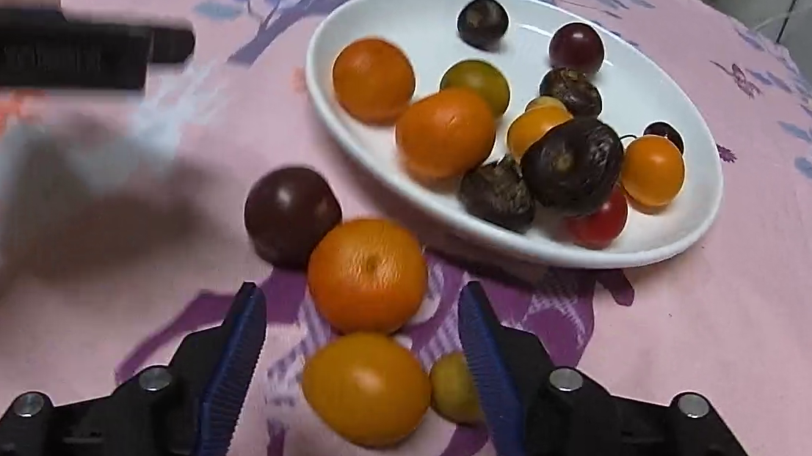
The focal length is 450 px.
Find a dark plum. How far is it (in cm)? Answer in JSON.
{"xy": [291, 218], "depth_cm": 16.7}
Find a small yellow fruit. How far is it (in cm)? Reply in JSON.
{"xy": [454, 388], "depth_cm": 13.2}
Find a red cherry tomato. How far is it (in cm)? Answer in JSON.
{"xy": [601, 222], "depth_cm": 17.8}
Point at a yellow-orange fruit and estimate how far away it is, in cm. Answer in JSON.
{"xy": [366, 388], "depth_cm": 12.2}
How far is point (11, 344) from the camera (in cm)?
13.7
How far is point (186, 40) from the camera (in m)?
0.17
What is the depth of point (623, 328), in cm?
16.9
